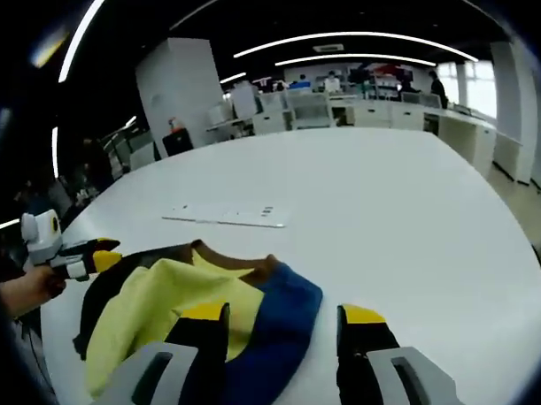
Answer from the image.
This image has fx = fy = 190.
Which is closer: pixel (303, 213), pixel (420, 305)?
pixel (420, 305)
Is pixel (202, 131) more distant from the camera than 6.1 m?
no
What's the depth of pixel (140, 332) in this frame in metres? No need to be exact. Digits only.
0.10
Which is the more faraway one, pixel (377, 192) or pixel (243, 343)?
pixel (377, 192)
